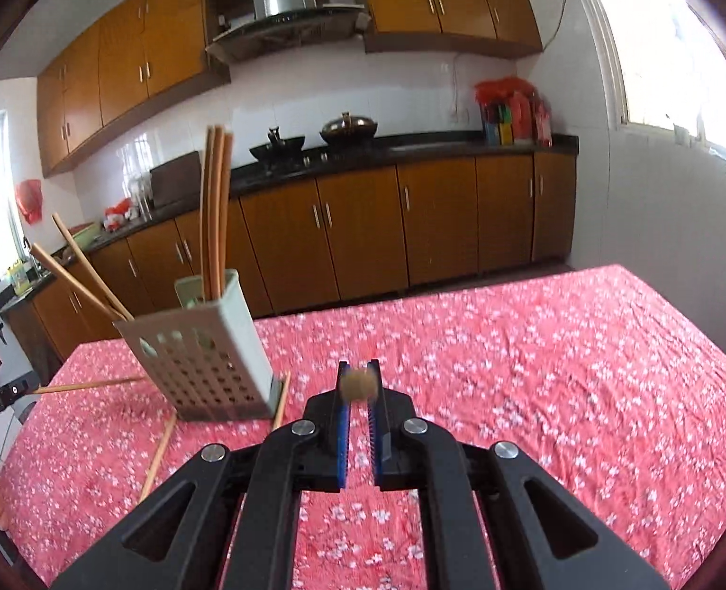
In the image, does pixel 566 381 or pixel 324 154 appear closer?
pixel 566 381

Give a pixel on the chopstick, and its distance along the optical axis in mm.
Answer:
[358,388], 102 mm

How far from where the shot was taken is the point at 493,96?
1484mm

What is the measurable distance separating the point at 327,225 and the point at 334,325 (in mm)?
1080

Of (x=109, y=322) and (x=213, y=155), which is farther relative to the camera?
(x=109, y=322)

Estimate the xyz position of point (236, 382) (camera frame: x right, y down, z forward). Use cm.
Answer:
(-12.1, 8.4, 25.5)

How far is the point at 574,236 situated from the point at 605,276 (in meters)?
1.556

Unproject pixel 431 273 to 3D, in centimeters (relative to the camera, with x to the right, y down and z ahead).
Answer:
(38.6, -12.1, 162.2)

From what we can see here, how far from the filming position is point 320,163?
4.500 feet

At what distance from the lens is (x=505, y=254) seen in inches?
63.38

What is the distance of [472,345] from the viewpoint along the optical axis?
1.112 ft

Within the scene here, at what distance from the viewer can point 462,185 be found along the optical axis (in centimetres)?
138.1

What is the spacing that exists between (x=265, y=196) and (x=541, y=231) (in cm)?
160.7

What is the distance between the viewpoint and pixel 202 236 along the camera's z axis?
17.5cm

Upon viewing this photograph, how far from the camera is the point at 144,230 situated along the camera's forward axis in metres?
1.266

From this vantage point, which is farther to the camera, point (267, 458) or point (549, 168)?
point (549, 168)

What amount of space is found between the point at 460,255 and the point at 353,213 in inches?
25.57

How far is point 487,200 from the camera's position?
1431 millimetres
